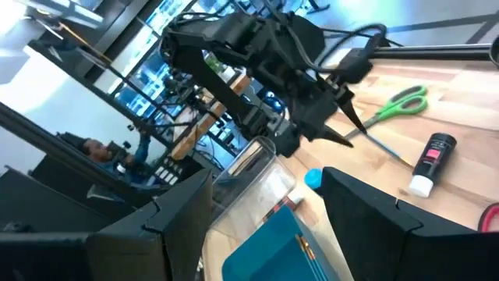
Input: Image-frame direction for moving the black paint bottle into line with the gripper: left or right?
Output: left
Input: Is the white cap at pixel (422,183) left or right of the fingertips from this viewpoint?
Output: right
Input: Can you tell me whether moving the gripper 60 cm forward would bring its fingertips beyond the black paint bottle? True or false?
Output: true
